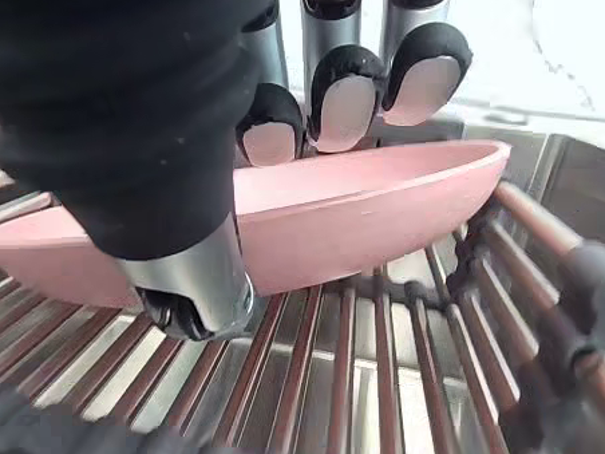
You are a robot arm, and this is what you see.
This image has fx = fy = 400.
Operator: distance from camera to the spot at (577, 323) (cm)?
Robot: Around 9.5 cm.
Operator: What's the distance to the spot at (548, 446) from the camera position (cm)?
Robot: The spot at (548, 446) sits about 9.8 cm away.
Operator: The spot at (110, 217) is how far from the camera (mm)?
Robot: Depth: 53 mm.
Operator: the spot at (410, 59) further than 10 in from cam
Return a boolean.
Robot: false
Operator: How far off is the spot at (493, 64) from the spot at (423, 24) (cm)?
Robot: Looks like 33.9 cm.
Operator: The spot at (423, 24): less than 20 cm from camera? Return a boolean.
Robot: true
